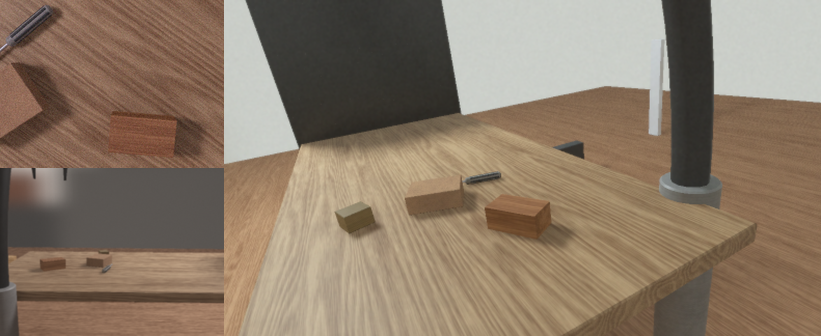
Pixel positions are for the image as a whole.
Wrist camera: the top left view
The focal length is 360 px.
1. Guess how far the box at pixel column 0, row 104 is from the lens. In cm, please. Number only.
45.4
2. How far is the screwdriver at pixel column 25, row 29 from where the picture was taken, in cm? Number only.
46.4
3. At what distance from the camera does the point at column 160, row 61 appear, in cm? Number only.
46.9
4. I want to know how far the block at pixel column 142, row 134 is from the camera. In cm, please. Number only.
44.2
5. How far into the scene is the point at column 12, row 8, counting from the camera, in cm? Number only.
47.7
6. Is distance camera to the point at column 138, row 17 smaller than 90 centimetres? (yes/no)
Yes
